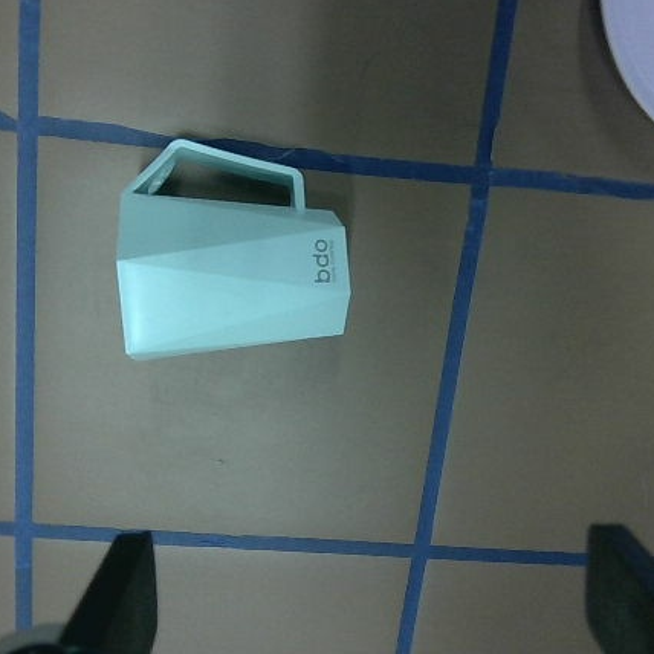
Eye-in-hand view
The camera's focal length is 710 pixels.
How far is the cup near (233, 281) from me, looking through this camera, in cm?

32.0

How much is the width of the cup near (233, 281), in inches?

4.2

